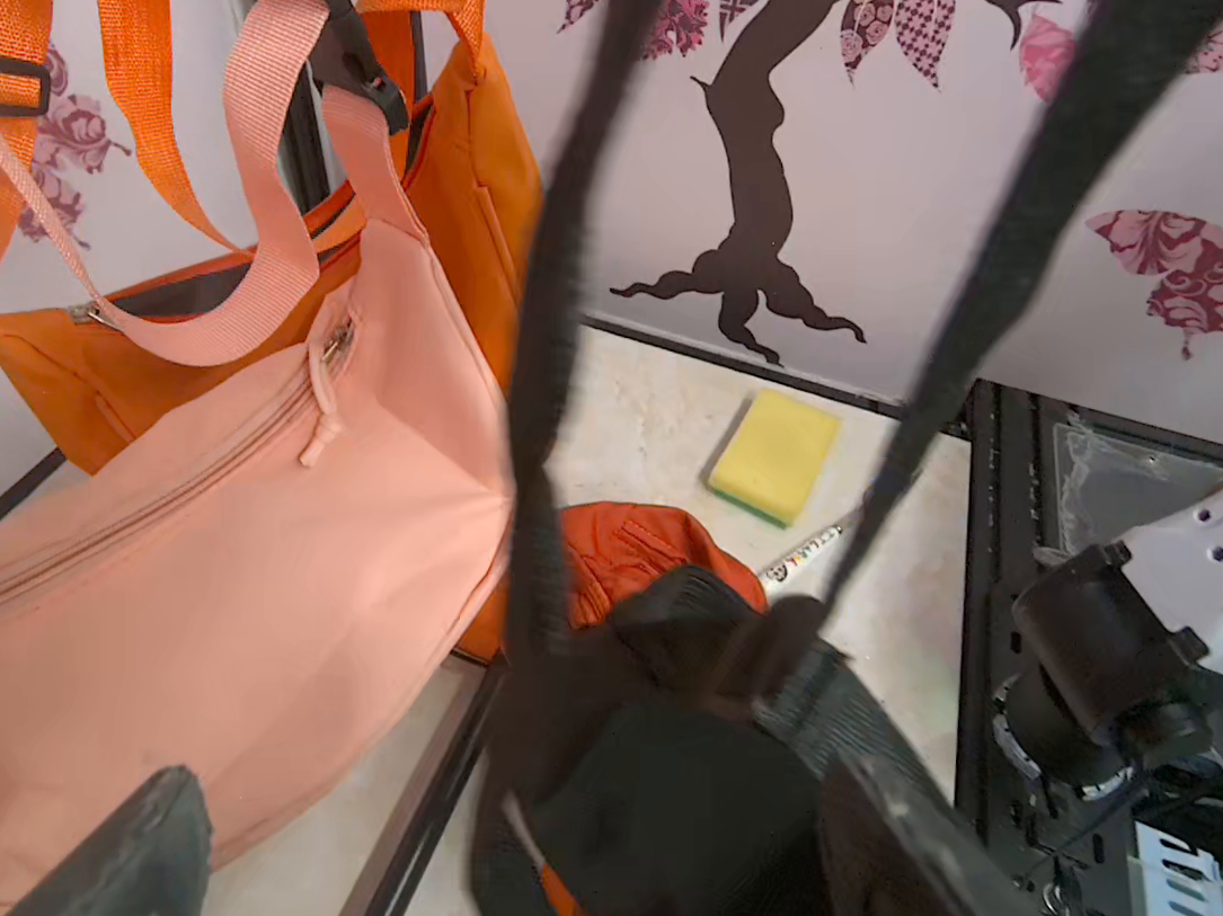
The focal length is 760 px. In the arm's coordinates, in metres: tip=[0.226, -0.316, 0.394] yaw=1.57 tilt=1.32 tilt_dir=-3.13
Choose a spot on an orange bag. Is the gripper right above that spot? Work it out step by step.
Orange bag: pixel (94, 387)
Spot straight below the gripper: below the picture
Error right in the picture ≈ -0.178 m
Error up in the picture ≈ 0.204 m
Picture right, in the arm's axes = (cos(yaw), sin(yaw)) = (cos(1.57), sin(1.57)) = (0.001, 1.000)
Picture up, in the arm's axes = (-sin(yaw), cos(yaw)) = (-1.000, 0.001)
Move = error right × picture right + error up × picture up = -0.178 × (0.001, 1.000) + 0.204 × (-1.000, 0.001) = (-0.204, -0.178) m
New position = tip + move = (0.226, -0.316) + (-0.204, -0.178) = (0.022, -0.494) m
Length of the move = √((-0.204)² + (-0.178)²) = 0.271 m
Lined up (within 0.02 m)? 0.271 ≥ 0.02, so no
